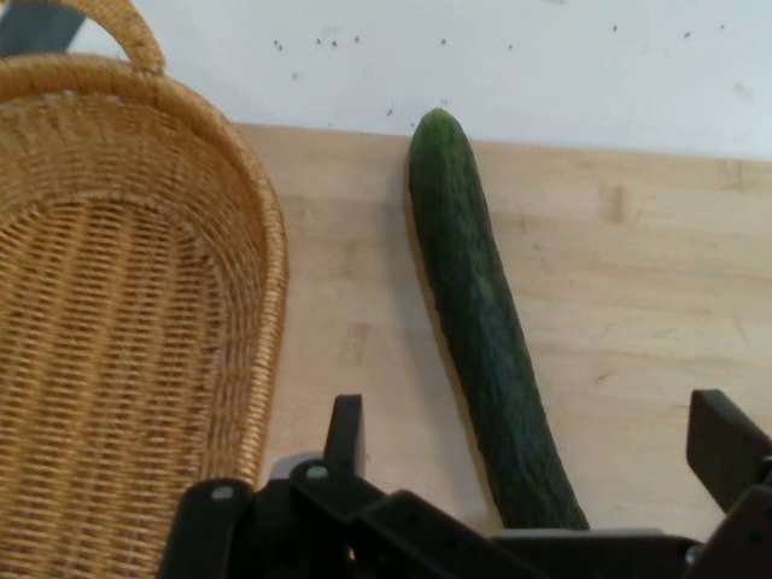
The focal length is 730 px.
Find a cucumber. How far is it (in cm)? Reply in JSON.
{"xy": [528, 483], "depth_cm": 32.5}
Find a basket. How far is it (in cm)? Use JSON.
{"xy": [142, 252], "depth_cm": 40.7}
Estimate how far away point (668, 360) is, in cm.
37.4
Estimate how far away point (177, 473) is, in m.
0.361
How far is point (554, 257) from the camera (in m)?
0.399
